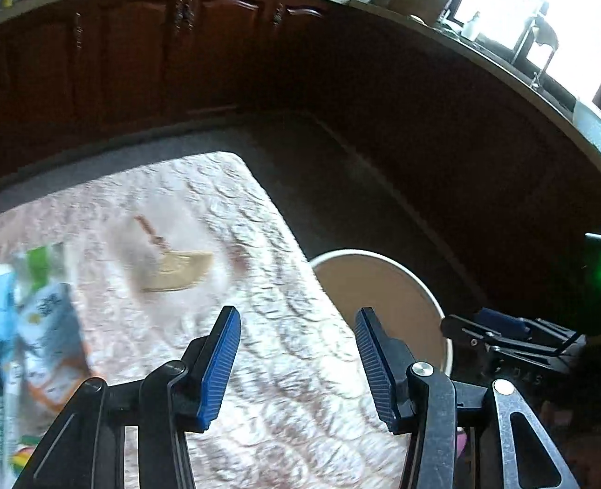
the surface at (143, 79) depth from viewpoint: 0.933 m
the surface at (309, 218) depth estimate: 1.134 m
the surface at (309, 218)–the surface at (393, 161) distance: 0.534 m
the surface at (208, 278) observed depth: 0.257 m
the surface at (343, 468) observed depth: 0.154 m
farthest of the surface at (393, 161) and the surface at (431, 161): the surface at (393, 161)
